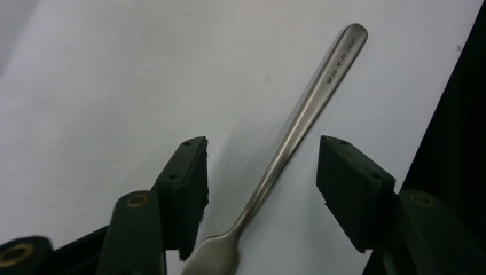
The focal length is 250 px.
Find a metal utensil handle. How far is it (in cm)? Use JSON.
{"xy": [349, 46], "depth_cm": 13.5}
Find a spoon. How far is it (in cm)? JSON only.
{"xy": [214, 258], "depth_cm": 12.5}
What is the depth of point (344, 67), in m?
0.135
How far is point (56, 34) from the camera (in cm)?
13.2
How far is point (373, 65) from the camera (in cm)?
13.6
